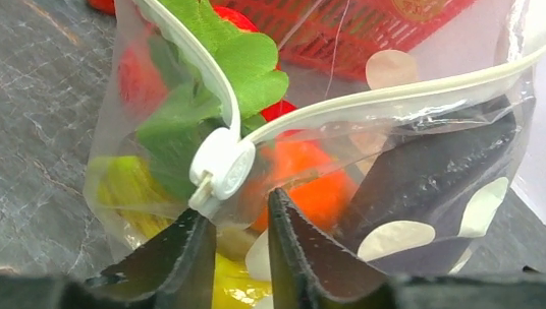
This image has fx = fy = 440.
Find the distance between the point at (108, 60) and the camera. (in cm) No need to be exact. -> 35
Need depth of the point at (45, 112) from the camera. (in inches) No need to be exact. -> 11
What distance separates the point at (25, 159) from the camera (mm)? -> 259
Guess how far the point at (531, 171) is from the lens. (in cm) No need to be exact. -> 70
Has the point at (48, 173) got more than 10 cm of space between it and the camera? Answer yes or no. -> yes
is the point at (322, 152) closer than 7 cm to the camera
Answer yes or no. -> no
